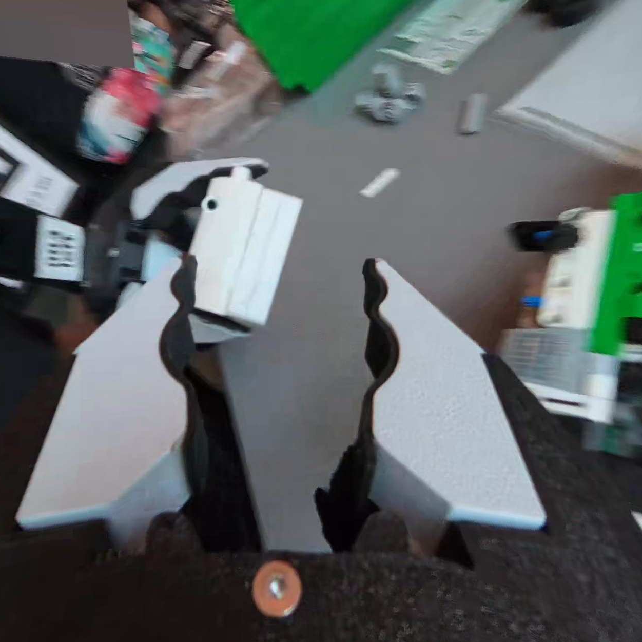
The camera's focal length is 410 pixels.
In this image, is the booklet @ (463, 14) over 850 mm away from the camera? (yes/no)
no
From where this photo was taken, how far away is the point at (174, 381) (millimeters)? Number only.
82
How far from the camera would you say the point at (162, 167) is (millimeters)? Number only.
226
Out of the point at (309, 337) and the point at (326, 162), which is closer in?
point at (309, 337)
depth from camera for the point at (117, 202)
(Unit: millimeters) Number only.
250
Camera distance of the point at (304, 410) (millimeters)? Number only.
314
